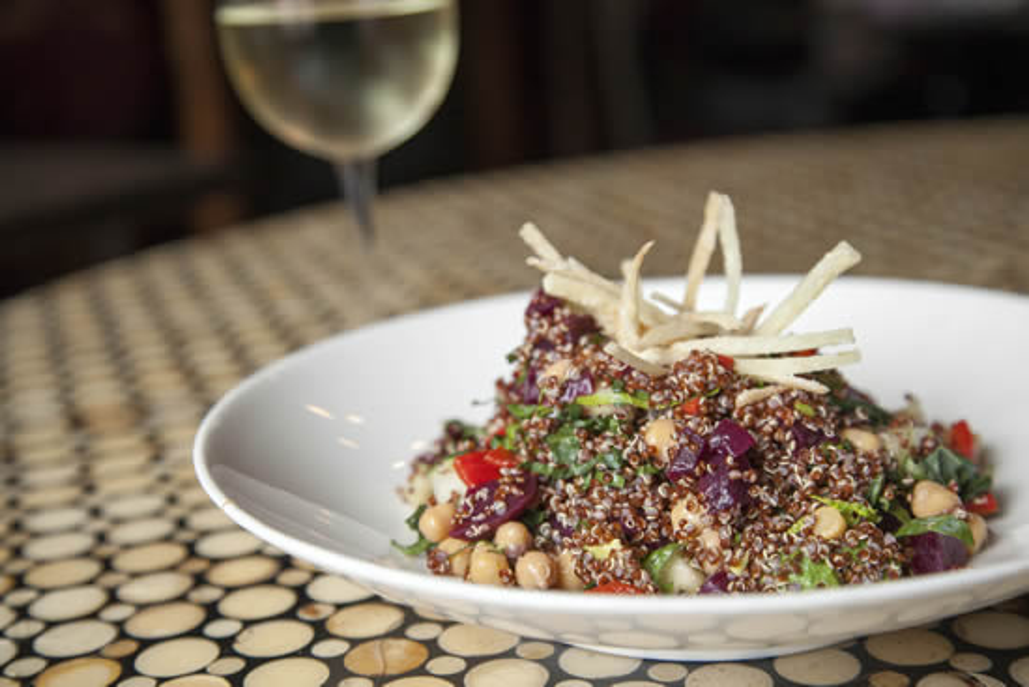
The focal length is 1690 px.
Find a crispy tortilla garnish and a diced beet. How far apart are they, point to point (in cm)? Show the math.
Crispy tortilla garnish: at (700, 328), depth ≈ 46.0 cm
Diced beet: at (492, 506), depth ≈ 43.7 cm
Difference across the image ≈ 7.3 cm
Depth difference = 46.0 − 43.7 = 2.3 cm
Straight-line distance = √(difference across the image² + depth difference²) = √(7.3² + 2.3²) = 7.7 cm
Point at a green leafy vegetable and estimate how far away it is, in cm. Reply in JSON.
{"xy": [949, 472], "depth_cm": 45.0}
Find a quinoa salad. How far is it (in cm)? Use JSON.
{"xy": [693, 446], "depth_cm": 41.5}
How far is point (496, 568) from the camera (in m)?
0.426
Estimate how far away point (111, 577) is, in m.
0.491
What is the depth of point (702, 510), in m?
0.411
